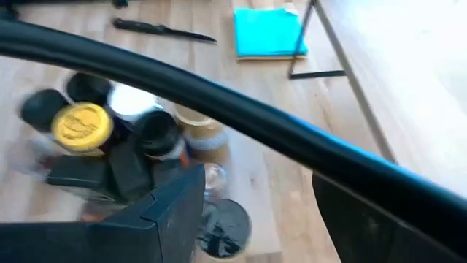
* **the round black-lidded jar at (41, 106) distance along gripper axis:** 14.2 centimetres
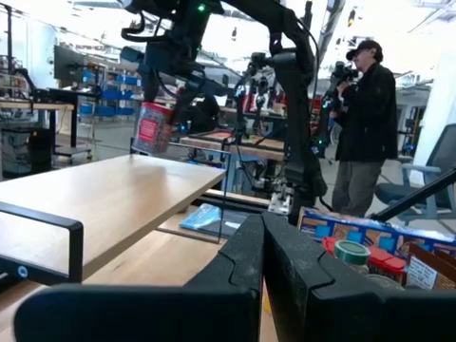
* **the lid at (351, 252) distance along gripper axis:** 22.9 centimetres
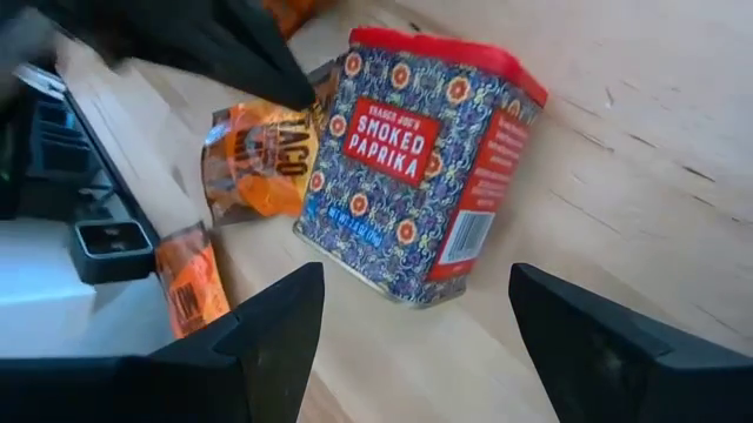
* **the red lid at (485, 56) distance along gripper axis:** 2.2 centimetres
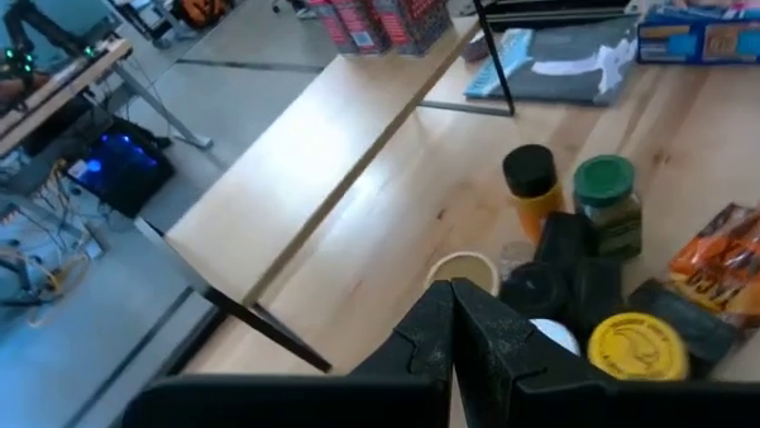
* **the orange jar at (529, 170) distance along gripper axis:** 24.6 centimetres
